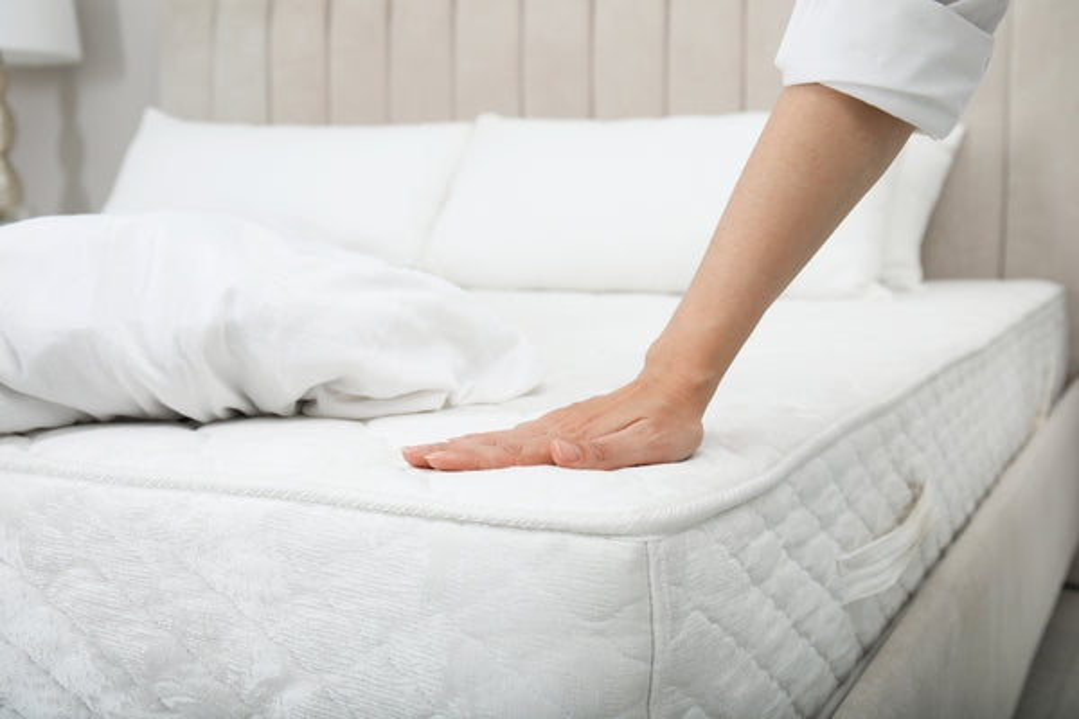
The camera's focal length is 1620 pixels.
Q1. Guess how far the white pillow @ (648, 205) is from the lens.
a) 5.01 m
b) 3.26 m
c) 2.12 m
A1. c

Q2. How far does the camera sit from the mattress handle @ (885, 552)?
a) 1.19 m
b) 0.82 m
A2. a

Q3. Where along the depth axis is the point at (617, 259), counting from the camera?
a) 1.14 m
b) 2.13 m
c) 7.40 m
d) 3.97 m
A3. b

